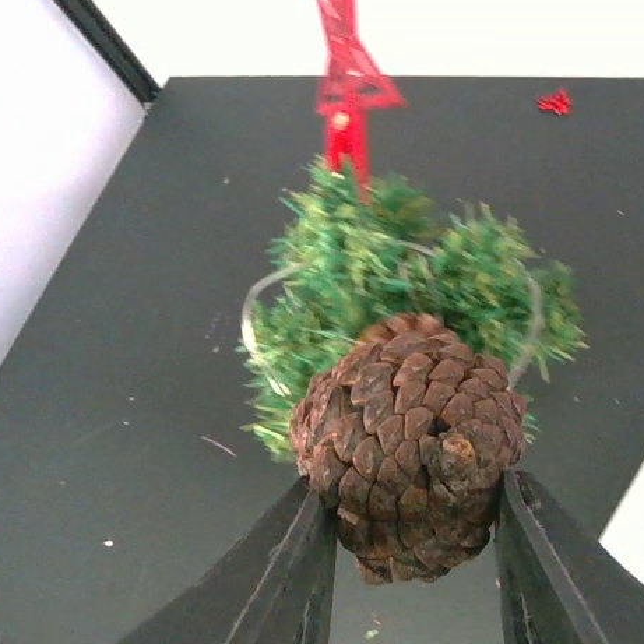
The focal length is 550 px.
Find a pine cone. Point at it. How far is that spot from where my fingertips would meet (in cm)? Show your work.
Where the fingertips would meet: pixel (415, 500), depth ≈ 9.6 cm
Pine cone: pixel (407, 435), depth ≈ 9.2 cm
Ahead = object depth - fingertip depth = 9.2 - 9.6 = -0.4 cm
Right of the fingertips ≈ -0.1 cm
Down from the fingertips ≈ -1.2 cm
Total distance = √(ahead² + right² + down²) = √((-0.4)² + (-0.1)² + (-1.2)²) = 1.3 cm
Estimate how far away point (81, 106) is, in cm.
74.3
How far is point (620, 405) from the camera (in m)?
0.444
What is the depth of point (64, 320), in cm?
63.7
